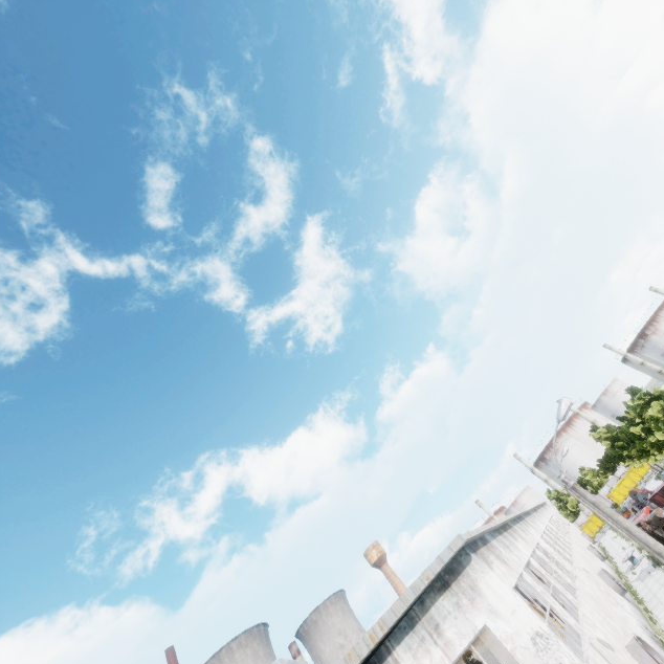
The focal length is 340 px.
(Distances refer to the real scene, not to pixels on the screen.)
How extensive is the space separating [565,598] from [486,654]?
47.9 feet

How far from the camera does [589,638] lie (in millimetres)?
13102

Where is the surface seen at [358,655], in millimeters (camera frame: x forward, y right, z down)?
(12618, 1022, 12232)

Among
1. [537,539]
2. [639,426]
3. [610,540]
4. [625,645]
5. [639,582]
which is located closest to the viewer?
[625,645]

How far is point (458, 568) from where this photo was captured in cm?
1249

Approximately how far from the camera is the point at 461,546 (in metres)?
12.4

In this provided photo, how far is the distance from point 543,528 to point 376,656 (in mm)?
26998

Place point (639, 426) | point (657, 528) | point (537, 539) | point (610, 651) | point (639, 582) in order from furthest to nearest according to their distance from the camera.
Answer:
point (639, 426) > point (639, 582) > point (657, 528) > point (537, 539) > point (610, 651)

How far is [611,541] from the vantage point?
55.5 metres

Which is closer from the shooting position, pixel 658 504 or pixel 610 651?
pixel 610 651

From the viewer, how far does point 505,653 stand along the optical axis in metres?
14.1

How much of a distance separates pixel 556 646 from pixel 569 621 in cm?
477

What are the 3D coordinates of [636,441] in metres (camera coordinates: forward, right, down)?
(47.08, 42.88, 15.47)

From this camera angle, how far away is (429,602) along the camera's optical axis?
494 inches

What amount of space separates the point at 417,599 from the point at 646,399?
3634 centimetres

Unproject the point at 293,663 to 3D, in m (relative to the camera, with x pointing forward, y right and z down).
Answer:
(6.62, -0.75, 6.58)

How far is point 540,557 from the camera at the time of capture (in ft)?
68.7

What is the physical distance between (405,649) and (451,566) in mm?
3483

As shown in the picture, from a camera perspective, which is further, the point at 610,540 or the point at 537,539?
the point at 610,540

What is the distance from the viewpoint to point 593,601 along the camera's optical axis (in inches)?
750

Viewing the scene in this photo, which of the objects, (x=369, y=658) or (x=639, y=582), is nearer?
(x=369, y=658)

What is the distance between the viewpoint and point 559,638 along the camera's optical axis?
1175 centimetres

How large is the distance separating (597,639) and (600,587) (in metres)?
15.7
